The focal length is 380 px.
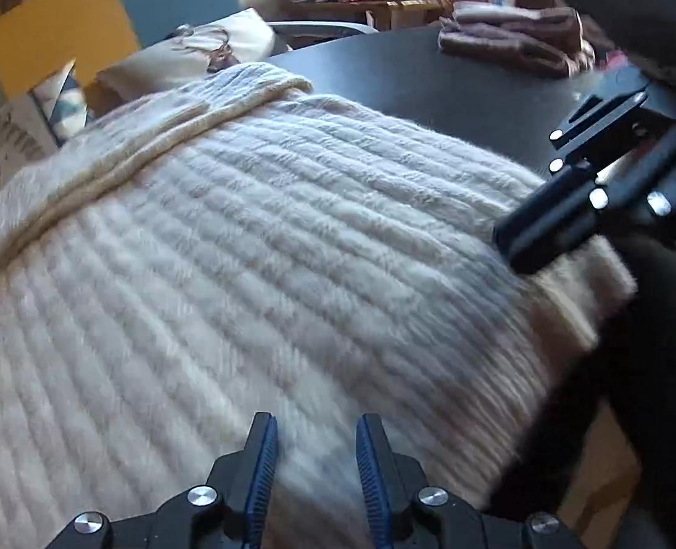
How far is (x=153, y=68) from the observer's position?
747 millimetres

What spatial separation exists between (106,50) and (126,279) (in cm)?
95.3

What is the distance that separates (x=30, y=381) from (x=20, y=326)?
0.177 feet

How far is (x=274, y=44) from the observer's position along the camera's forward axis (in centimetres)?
94.2

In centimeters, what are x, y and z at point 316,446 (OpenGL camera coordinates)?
(-0.7, -5.7, -11.5)

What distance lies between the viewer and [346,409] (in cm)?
12.5

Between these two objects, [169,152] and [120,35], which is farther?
[120,35]

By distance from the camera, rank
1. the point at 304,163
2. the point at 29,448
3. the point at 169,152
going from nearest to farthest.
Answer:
the point at 29,448, the point at 304,163, the point at 169,152

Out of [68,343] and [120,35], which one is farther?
[120,35]

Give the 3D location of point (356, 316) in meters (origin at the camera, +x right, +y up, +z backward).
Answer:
(0.007, -0.016, -0.145)

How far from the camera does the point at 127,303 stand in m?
0.174

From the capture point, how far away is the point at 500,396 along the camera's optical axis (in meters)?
0.119

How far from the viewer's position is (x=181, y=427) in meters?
0.123

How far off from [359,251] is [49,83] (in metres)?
0.940

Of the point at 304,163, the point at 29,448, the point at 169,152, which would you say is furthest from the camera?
the point at 169,152

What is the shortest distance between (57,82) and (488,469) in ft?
3.385

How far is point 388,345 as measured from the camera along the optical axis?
135 mm

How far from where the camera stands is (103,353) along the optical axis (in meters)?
0.153

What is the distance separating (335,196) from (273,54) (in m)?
0.956

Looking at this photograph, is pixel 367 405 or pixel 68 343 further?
pixel 68 343

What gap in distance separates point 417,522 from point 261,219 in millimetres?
162

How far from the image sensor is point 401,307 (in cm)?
14.1

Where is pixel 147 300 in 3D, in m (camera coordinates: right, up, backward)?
(-0.096, -0.011, -0.174)
